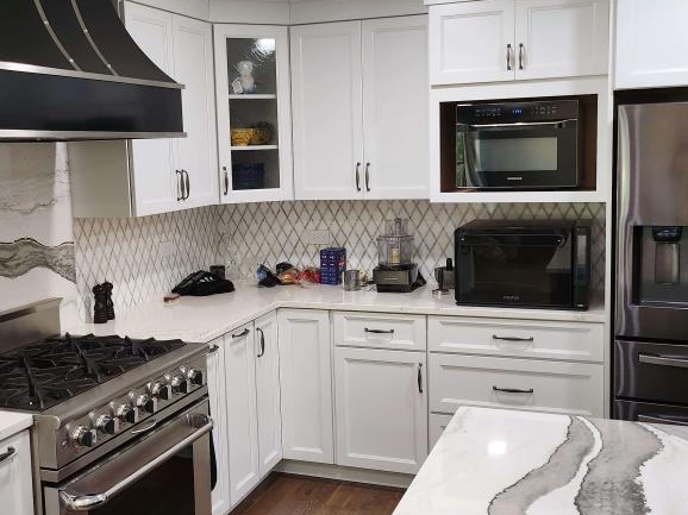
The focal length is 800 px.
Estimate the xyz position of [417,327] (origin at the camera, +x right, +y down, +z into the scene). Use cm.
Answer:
(33, 32, 366)

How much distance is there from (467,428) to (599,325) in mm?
1573

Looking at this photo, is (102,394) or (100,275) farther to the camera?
(100,275)

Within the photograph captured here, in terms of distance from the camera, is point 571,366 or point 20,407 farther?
point 571,366

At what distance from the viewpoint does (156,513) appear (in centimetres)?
273

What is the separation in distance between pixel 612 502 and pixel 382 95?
2687 millimetres

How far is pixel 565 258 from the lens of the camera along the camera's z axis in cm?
351

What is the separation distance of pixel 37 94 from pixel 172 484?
1407 millimetres

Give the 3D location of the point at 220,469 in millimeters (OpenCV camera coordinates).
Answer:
(-511, 875, 3320)

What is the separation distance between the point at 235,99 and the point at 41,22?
1566 millimetres

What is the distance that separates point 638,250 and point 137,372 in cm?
195

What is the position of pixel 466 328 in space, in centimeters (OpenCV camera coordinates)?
(54, 31, 360)

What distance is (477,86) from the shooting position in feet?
11.9

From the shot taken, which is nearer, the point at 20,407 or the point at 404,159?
the point at 20,407

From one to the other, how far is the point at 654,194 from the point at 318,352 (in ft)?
5.32

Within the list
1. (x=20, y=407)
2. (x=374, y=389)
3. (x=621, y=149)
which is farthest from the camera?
(x=374, y=389)

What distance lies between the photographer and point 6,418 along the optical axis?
219cm

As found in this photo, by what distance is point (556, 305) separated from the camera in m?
3.52

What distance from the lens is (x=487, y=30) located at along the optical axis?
3559 mm

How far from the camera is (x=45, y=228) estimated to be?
3112 millimetres

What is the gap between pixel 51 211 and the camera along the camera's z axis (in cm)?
315

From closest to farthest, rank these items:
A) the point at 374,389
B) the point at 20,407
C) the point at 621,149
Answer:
the point at 20,407, the point at 621,149, the point at 374,389

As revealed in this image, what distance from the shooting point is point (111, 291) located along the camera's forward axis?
137 inches
